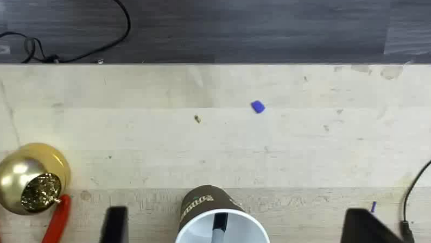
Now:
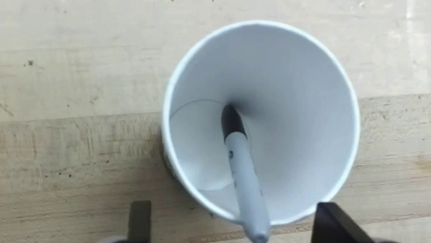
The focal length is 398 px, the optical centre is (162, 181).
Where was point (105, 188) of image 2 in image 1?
[147, 227]
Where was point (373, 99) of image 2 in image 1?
[321, 189]
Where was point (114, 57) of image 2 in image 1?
[159, 155]
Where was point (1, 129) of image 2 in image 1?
[92, 192]
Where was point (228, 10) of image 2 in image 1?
[234, 130]
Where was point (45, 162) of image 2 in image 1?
hidden
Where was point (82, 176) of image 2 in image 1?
[135, 220]
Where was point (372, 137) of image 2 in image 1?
[315, 211]
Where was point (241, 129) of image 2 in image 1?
[222, 225]
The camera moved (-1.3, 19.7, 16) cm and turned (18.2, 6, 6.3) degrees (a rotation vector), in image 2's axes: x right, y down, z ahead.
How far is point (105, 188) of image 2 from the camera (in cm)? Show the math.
Match in image 1: (147, 227)
Lens distortion: small
Without the rotation = (147, 227) rotated by (-18.2, -6, -6.3) degrees = (114, 370)
Shift in y = 370 - 188 = 182 px
Pixels from centre = 370 - 181 = 189 px
Depth = (focal length × move down - pixels from centre × move ahead) / shift = (398 × 19.7 - 189 × 16) / 182 = (7840.6 - 3024) / 182 = 4816.6 / 182 = 26.5 cm
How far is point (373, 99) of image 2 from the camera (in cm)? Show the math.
Match in image 1: (321, 189)
Lens distortion: small
Without the rotation = (321, 189) rotated by (-18.2, -6, -6.3) degrees = (288, 302)
Shift in y = 302 - 99 = 203 px
Pixels from centre = 302 - 181 = 121 px
Depth = (focal length × move down - pixels from centre × move ahead) / shift = (398 × 19.7 - 121 × 16) / 203 = (7840.6 - 1936) / 203 = 5904.6 / 203 = 29.1 cm
